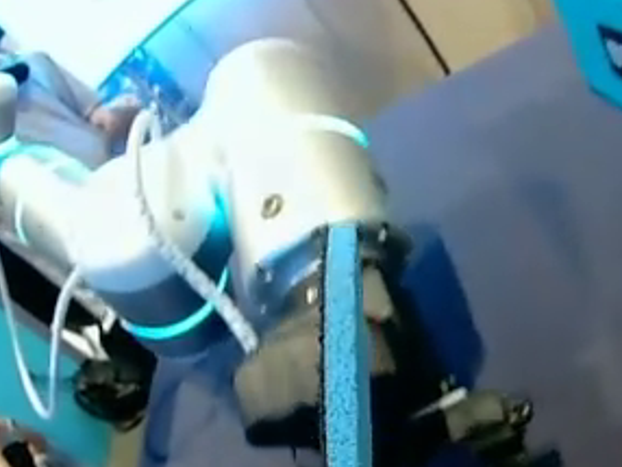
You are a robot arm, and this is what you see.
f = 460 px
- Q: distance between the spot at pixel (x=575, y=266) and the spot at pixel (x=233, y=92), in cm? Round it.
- My estimate is 26 centimetres.
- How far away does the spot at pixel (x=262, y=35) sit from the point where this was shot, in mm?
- The camera is 1710 millimetres from the spot at pixel (x=262, y=35).
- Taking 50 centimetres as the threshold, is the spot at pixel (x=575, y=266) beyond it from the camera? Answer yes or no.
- No
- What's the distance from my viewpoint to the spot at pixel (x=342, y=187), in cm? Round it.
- It's 24 centimetres away.
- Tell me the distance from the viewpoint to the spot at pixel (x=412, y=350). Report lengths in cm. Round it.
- About 19 centimetres.
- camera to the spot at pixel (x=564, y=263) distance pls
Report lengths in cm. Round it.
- 29 centimetres or so.
